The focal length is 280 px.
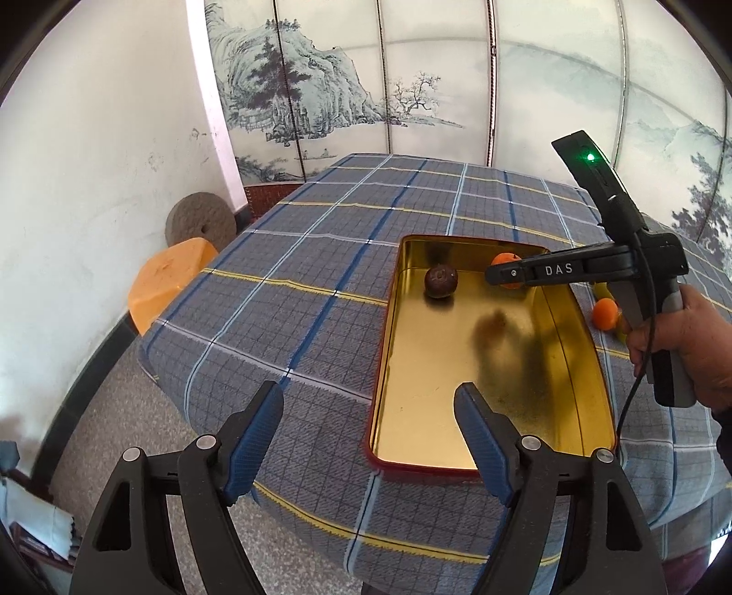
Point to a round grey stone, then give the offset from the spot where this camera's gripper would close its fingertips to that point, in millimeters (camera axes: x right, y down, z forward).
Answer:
[199, 225], offset (-954, -516, 1220)

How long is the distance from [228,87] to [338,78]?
0.68 meters

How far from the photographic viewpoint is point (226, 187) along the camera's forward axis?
1561mm

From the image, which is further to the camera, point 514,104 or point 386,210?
point 514,104

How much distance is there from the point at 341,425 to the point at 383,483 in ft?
0.19

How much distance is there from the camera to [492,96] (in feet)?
2.25

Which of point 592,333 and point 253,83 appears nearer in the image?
point 592,333

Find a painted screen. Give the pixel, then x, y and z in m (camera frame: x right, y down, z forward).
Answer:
(412, 82), at (0.183, -0.916, 0.851)

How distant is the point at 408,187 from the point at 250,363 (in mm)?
442

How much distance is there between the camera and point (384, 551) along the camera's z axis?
14.5 cm

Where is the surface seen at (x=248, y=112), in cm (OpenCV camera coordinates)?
(-66.0, -109.5, 118.0)

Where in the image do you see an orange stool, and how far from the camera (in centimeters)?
(167, 281), 66.9 centimeters

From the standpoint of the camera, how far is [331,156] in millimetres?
1277

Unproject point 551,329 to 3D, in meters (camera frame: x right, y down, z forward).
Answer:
(0.195, 0.021, 0.251)

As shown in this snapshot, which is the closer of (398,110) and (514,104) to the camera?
(514,104)

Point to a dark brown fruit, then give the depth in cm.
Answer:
(440, 282), 28.4 cm

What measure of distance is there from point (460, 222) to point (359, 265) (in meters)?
0.19

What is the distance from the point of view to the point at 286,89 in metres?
1.04

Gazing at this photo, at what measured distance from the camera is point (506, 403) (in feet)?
0.68

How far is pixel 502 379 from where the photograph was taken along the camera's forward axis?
222 mm

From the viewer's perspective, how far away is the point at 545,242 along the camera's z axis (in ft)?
1.20
